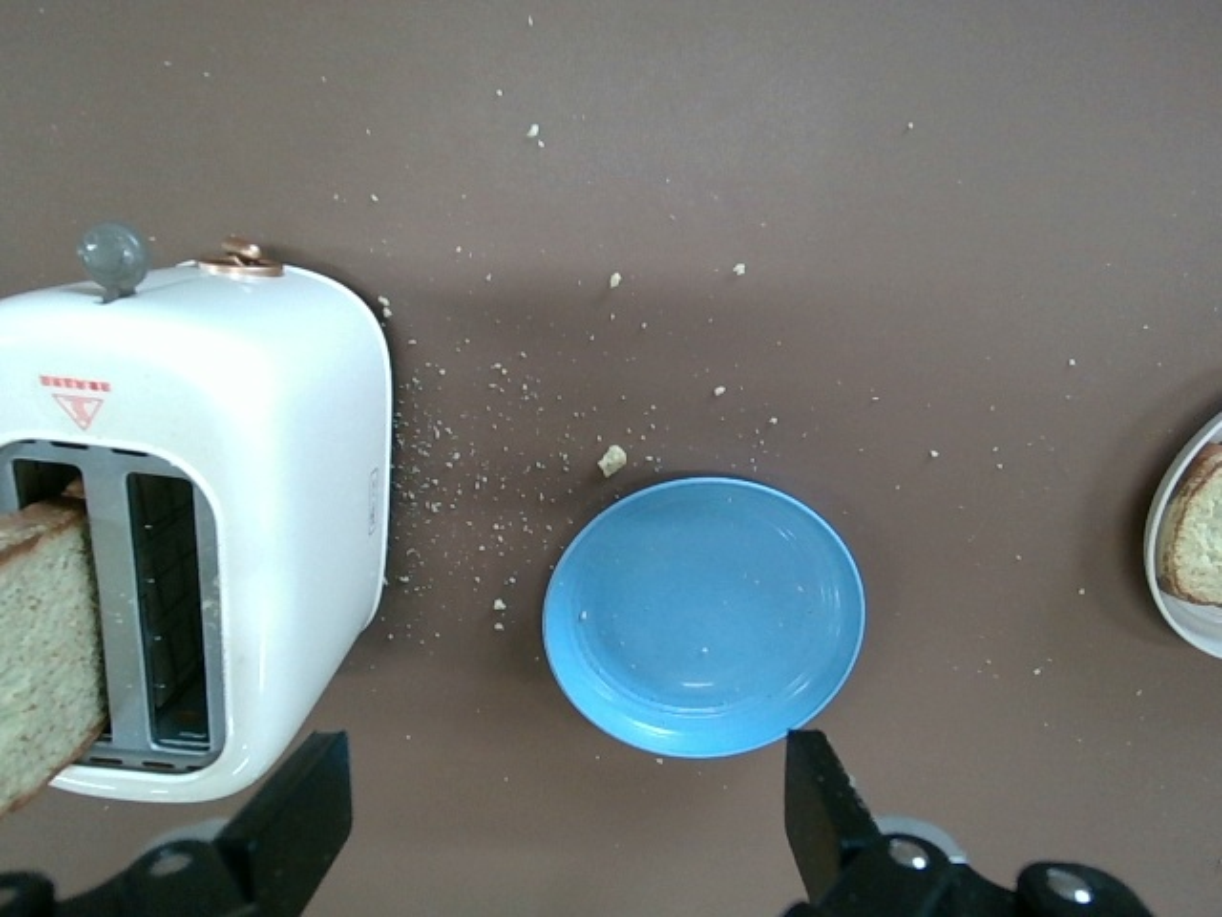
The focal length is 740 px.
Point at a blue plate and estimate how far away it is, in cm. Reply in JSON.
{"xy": [707, 602], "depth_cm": 47.2}
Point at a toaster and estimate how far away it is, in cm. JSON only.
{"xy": [214, 402], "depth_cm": 26.8}
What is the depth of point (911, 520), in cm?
45.9
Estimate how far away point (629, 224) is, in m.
0.399
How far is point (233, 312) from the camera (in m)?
0.297
